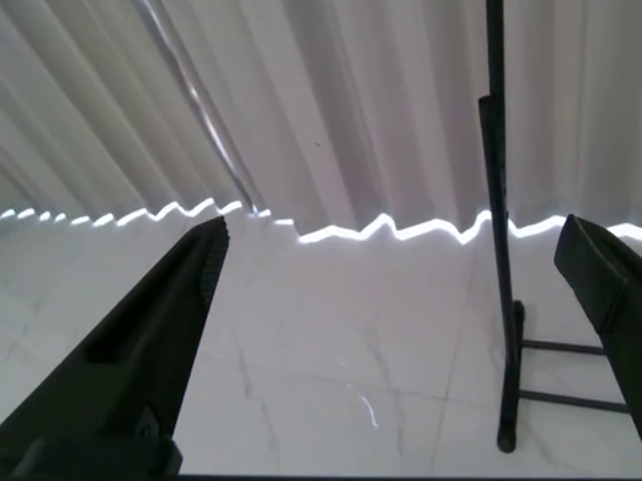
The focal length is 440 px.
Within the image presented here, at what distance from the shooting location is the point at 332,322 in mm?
1321

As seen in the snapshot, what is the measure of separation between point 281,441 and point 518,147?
3.468ft

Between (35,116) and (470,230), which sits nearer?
(470,230)

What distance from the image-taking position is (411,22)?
1094mm

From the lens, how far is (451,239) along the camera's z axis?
1.40 m

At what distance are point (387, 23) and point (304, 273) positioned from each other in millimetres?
812

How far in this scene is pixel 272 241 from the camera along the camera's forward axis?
1.67 meters

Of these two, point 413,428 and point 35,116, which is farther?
point 35,116

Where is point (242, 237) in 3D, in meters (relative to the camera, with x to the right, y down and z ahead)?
(-0.303, -0.010, 1.736)

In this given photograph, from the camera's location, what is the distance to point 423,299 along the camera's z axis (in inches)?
50.10

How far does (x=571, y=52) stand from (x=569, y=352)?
29.45 inches

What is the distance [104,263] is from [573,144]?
1.80 meters

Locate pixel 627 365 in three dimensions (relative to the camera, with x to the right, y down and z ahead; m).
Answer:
(0.123, 0.050, 0.163)

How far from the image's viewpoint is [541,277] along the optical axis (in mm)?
1198

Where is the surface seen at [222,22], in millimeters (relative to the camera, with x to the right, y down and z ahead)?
(-283, -634, 1289)

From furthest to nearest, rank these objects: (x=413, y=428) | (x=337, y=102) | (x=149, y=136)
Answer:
(x=149, y=136), (x=337, y=102), (x=413, y=428)

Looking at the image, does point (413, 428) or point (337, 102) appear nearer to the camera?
point (413, 428)

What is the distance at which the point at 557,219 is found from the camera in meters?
1.32

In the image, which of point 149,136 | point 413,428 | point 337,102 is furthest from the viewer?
point 149,136

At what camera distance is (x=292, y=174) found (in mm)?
1601

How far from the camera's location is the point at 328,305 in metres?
1.37

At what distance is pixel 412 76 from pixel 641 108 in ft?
1.99

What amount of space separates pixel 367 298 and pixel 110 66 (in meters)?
1.19
